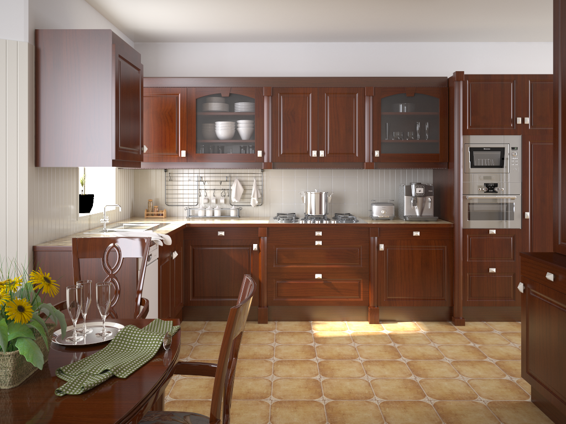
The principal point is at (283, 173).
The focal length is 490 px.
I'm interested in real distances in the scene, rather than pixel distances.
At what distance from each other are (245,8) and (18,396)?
3121 millimetres

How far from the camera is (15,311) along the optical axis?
3.57 ft

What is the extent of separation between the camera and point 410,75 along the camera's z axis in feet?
15.0

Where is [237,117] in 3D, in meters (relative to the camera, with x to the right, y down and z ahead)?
(-0.38, -0.46, 4.11)

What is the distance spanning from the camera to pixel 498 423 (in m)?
2.38

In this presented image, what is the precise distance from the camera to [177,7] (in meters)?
3.60

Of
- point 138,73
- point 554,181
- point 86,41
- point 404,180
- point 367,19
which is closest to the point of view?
point 554,181

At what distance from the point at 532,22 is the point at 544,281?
2489mm

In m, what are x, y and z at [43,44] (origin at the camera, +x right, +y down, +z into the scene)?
(-1.36, -0.72, 2.76)

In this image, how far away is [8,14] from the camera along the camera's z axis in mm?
2646

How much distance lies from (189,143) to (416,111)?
6.31 feet

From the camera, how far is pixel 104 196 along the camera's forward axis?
4.05 metres

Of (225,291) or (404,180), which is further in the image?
(404,180)

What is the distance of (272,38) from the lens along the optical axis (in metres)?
4.45

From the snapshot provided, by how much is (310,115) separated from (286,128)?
0.23 meters

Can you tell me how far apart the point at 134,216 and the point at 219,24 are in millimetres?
1927

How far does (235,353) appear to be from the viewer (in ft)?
3.81

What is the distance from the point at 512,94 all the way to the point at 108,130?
10.3ft

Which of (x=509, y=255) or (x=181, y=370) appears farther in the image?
(x=509, y=255)

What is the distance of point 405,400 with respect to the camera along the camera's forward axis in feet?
8.58

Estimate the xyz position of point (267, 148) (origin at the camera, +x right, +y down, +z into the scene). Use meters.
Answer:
(-0.13, -0.20, 4.08)

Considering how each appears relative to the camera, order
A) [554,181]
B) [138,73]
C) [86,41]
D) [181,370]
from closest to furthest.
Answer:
[181,370] → [554,181] → [86,41] → [138,73]

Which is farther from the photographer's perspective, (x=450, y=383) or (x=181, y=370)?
(x=450, y=383)
